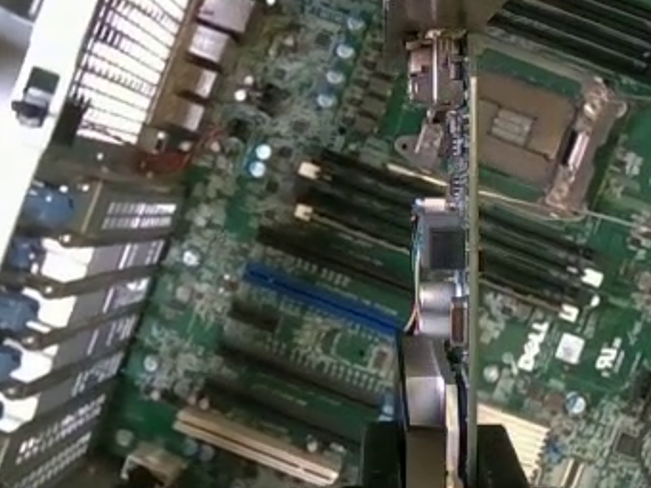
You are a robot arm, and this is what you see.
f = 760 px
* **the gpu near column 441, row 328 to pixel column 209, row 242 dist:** 25.9 cm
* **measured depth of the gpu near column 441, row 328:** 14.8 cm
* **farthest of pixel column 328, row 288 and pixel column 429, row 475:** Pixel column 328, row 288
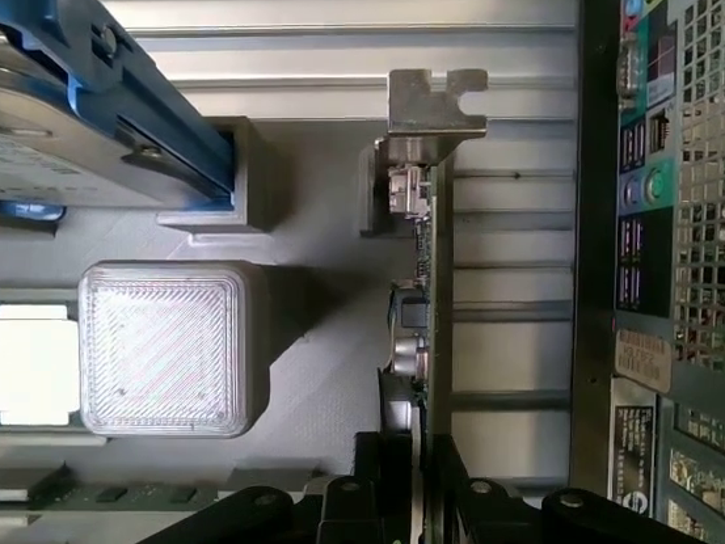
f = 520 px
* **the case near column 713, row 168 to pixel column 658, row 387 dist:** 7.3 cm
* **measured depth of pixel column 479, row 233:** 22.7 cm
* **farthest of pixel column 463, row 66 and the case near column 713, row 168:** Pixel column 463, row 66
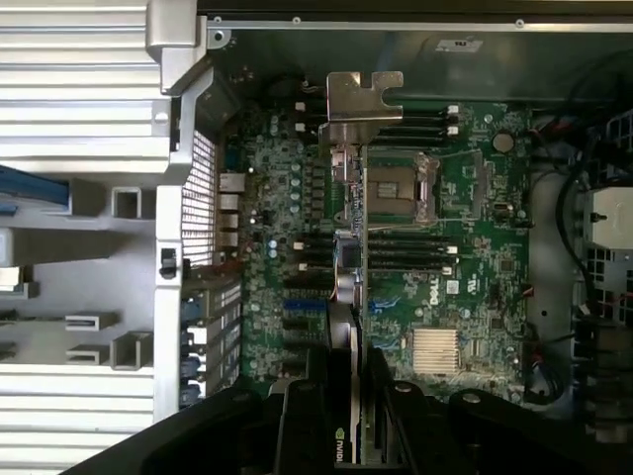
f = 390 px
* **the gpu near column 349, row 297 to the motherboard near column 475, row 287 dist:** 27.6 cm
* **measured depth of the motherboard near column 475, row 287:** 38.4 cm
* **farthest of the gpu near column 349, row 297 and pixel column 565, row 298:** Pixel column 565, row 298
